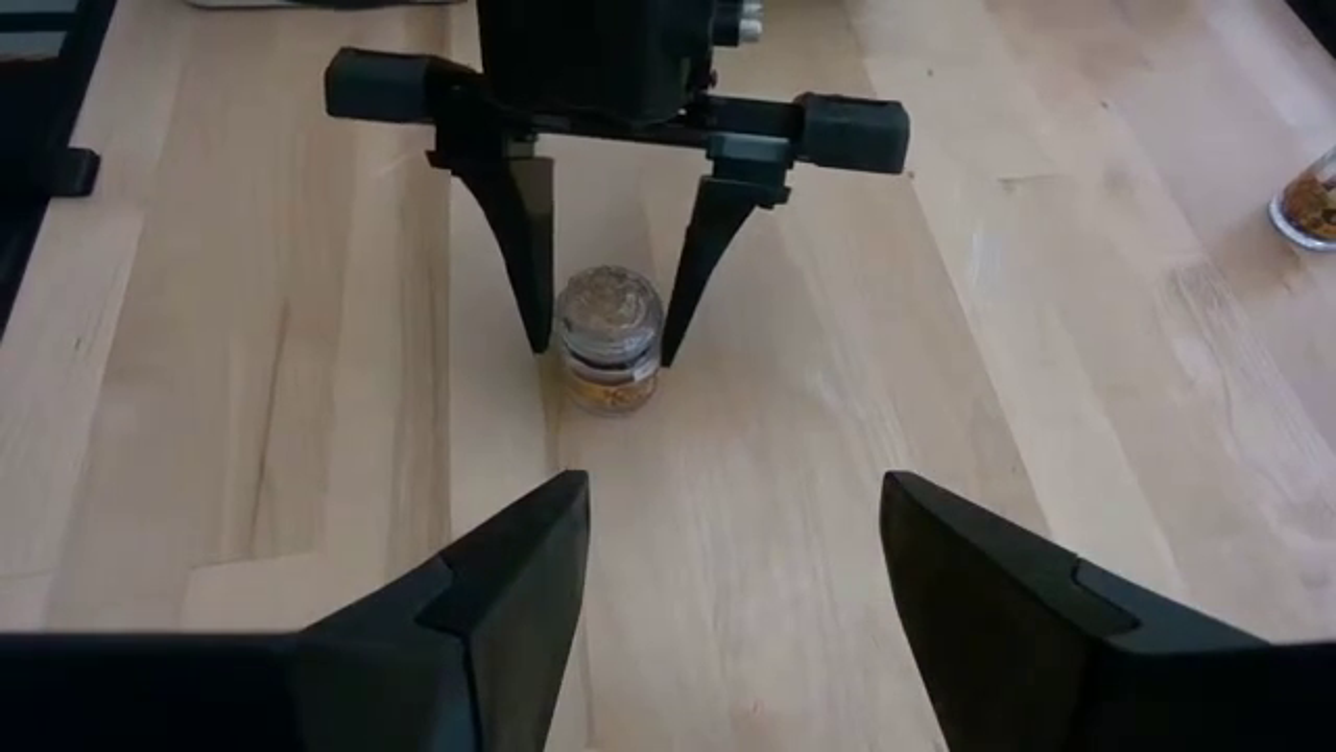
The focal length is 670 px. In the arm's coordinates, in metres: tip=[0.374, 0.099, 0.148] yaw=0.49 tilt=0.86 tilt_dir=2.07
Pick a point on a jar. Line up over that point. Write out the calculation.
Jar: pixel (610, 306)
Where the gripper would land: (704, 632)
Offset right in the picture ≈ -0.034 m
Offset up in the picture ≈ 0.100 m
Picture right, in the arm's axes = (cos(yaw), sin(yaw)) = (cos(0.49), sin(0.49)) = (0.882, 0.471)
Picture up, in the arm's axes = (-sin(yaw), cos(yaw)) = (-0.471, 0.882)
Move = offset right · picture right + offset up · picture up = -0.034 · (0.882, 0.471) + 0.100 · (-0.471, 0.882) = (-0.077, 0.072) m
Target = tip + move = (0.374, 0.099) + (-0.077, 0.072) = (0.297, 0.171) m
Length of the move = √((-0.077)² + 0.072²) = 0.105 m
Lined up before moving (within 0.02 m)? 0.105 ≥ 0.02, so no
